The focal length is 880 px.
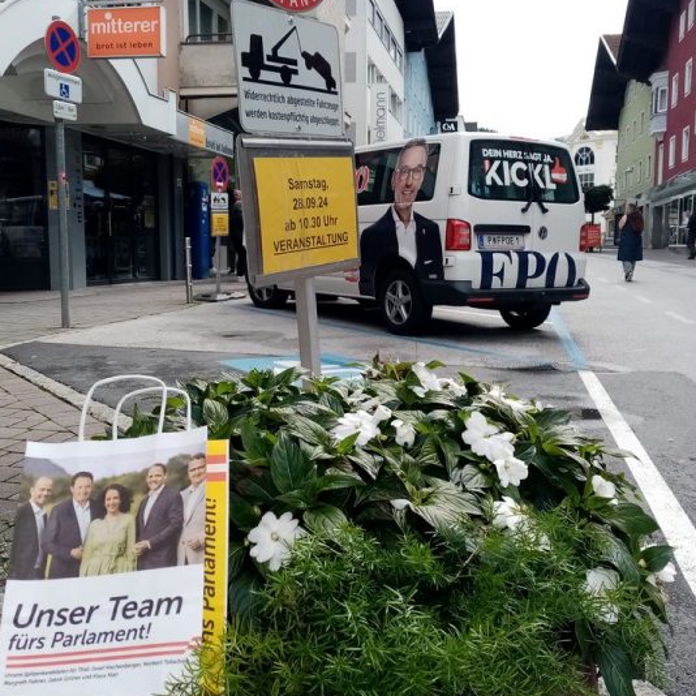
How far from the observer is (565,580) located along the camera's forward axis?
1971 mm

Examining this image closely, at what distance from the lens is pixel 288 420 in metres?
2.43

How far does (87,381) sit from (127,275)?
14.4 meters

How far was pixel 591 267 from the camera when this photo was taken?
2732 centimetres

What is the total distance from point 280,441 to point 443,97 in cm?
7469

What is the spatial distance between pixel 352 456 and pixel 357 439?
9 cm

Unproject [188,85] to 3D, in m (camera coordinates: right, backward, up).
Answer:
(-3.90, -21.52, 6.41)

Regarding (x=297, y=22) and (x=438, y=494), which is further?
(x=297, y=22)

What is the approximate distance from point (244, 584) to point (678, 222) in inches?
1893

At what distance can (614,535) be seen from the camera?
229 centimetres

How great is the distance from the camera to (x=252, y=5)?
138 inches

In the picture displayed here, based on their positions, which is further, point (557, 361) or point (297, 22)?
point (557, 361)

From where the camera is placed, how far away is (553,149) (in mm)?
9759

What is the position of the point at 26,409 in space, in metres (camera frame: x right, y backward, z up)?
(-2.07, -5.74, -0.40)

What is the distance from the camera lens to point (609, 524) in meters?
2.27

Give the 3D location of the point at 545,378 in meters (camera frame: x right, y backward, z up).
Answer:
(1.63, -7.28, -0.25)

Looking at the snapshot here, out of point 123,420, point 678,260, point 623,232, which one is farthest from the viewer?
point 678,260

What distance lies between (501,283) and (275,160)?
6205 mm

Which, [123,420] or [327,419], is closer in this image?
[327,419]

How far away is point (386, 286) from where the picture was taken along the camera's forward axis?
400 inches

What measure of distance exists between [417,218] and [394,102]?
35719 mm

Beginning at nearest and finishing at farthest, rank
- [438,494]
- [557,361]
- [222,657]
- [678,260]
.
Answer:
1. [222,657]
2. [438,494]
3. [557,361]
4. [678,260]

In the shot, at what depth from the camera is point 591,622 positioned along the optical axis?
197 cm
